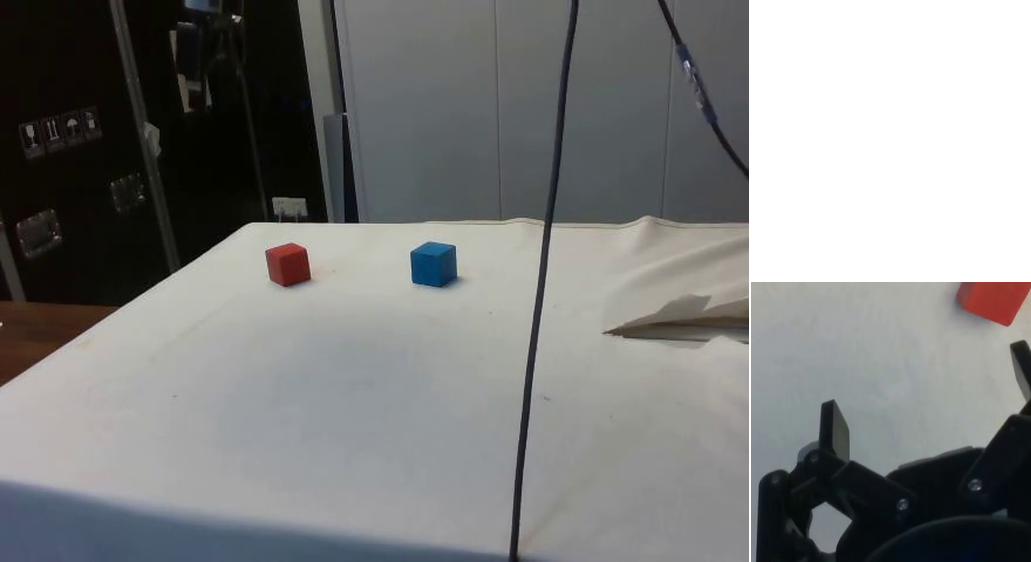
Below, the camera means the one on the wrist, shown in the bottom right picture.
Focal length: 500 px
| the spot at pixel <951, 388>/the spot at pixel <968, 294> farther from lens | The spot at pixel <951, 388> |
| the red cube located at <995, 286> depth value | 459 millimetres |
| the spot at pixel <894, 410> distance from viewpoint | 567 millimetres |
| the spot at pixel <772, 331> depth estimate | 524 millimetres |
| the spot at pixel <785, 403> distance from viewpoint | 561 millimetres |
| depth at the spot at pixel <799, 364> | 541 millimetres |
